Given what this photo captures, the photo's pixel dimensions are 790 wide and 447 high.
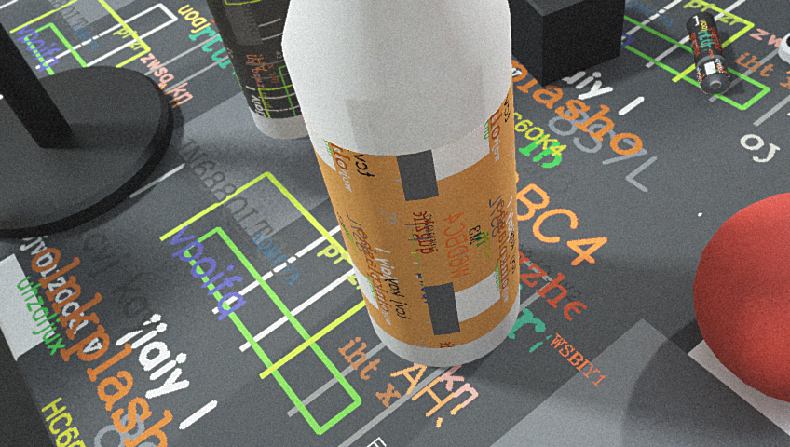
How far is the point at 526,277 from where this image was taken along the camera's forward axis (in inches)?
12.35

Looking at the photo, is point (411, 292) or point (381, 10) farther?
point (411, 292)

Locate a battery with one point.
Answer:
(708, 53)

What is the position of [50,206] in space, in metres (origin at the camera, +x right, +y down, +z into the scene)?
(-0.173, -0.009, 0.367)

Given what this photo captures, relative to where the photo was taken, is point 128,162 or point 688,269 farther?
point 128,162

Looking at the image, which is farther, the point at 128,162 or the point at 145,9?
the point at 145,9

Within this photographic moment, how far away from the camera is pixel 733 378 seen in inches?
10.68

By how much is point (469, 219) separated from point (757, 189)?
17.0 centimetres

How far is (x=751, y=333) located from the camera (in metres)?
0.231

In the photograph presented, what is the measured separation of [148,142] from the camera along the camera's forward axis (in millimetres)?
387

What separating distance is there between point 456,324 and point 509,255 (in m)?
0.032

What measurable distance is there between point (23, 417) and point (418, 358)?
109.2 cm

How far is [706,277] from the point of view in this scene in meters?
0.249

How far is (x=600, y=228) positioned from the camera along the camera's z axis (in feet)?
1.063

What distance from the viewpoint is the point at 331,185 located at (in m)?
0.231

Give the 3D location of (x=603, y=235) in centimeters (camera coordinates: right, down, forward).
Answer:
(9.2, 0.5, 32.2)

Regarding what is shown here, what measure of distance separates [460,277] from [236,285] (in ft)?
0.424

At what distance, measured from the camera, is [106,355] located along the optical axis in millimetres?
321
